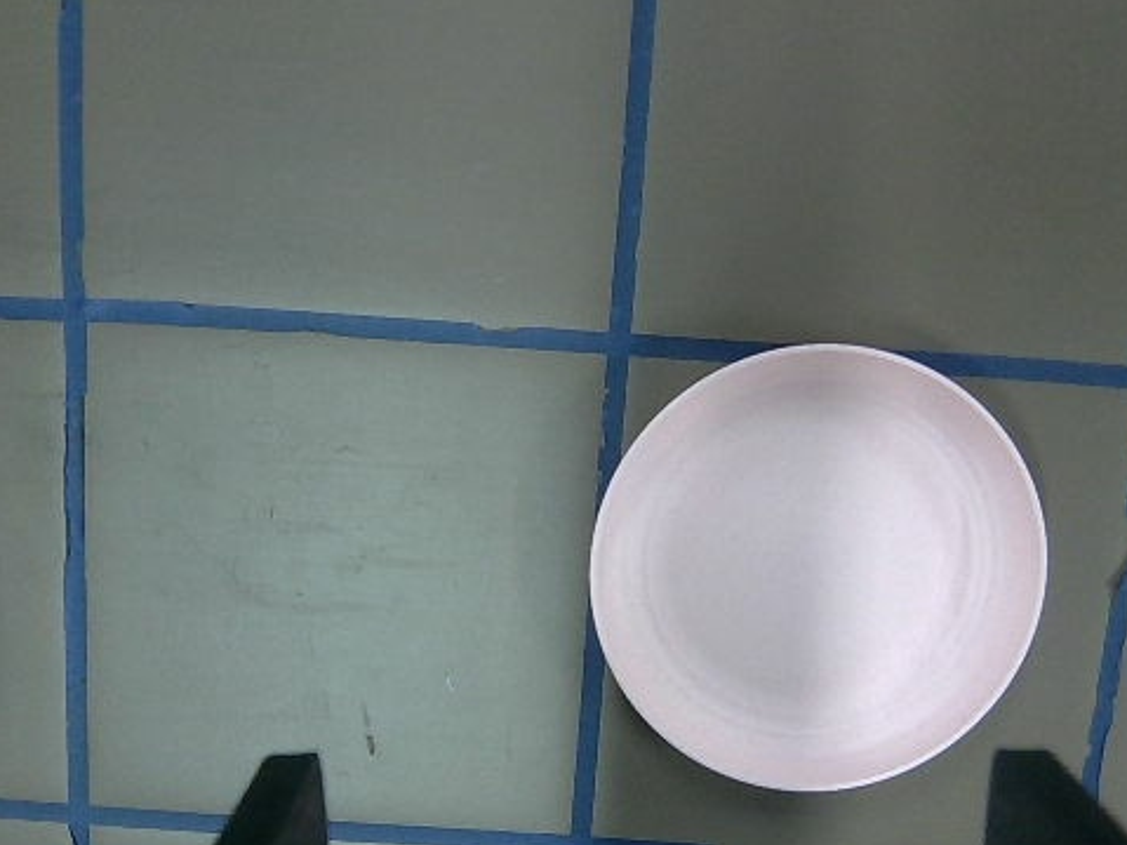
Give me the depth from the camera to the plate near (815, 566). 19.5 in.
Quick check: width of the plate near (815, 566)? 7.8 in.
